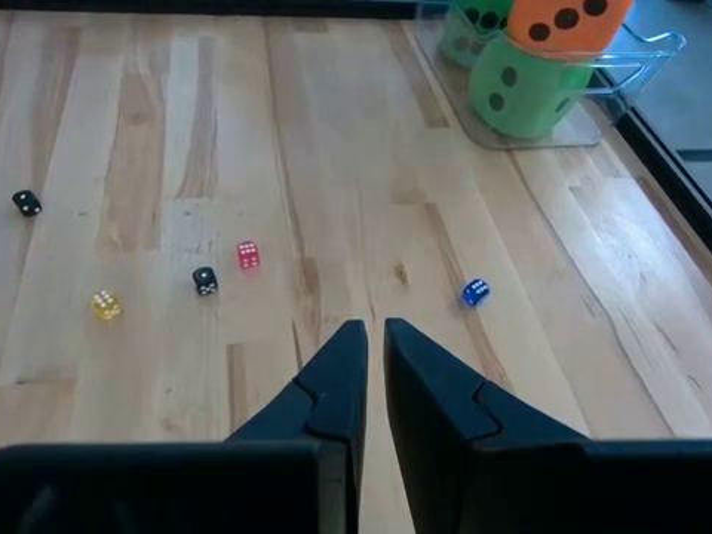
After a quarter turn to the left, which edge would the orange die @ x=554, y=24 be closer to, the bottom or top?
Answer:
Top.
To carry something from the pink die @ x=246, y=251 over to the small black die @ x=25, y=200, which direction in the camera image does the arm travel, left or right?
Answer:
Left.
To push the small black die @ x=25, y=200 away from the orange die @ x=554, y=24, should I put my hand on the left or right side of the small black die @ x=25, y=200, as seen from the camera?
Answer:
Right.
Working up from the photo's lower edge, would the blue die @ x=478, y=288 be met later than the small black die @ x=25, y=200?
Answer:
No.
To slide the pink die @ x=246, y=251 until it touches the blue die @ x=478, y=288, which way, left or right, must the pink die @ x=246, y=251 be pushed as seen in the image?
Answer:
Right.
